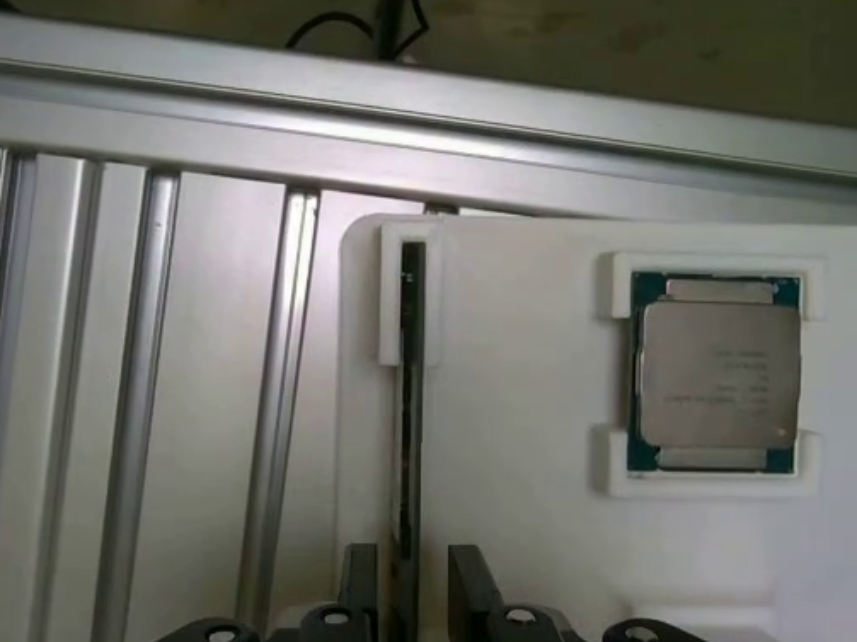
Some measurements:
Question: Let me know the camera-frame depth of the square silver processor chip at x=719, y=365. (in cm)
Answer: 17.2 cm

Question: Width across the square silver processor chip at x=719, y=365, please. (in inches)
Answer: 1.7 in

